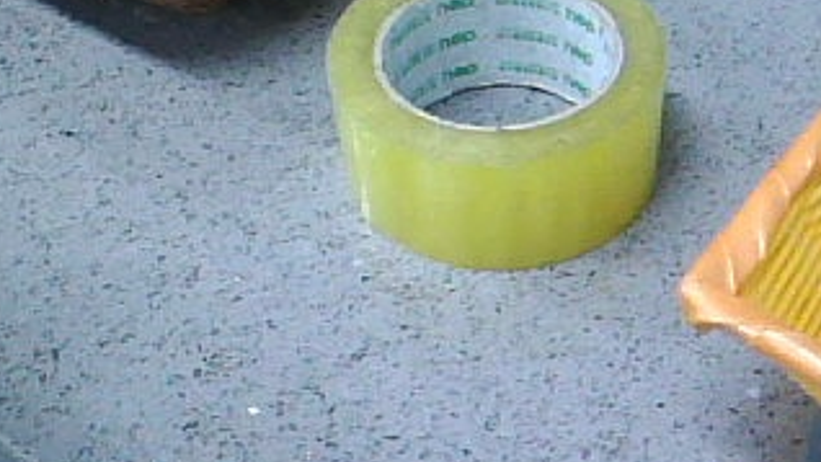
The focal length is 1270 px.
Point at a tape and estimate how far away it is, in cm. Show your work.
Position in the image: (517, 194)
Endpoints: (336, 109), (659, 109)
Size in the image = 659 − 336 = 323 px
Real size ≈ 10.1 cm
Distance = focal length × real size ÷ size in the image = 1270 × 10.1 ÷ 323 = 39.7 cm
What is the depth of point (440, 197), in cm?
39.2
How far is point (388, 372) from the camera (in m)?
0.383
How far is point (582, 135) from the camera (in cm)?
38.5
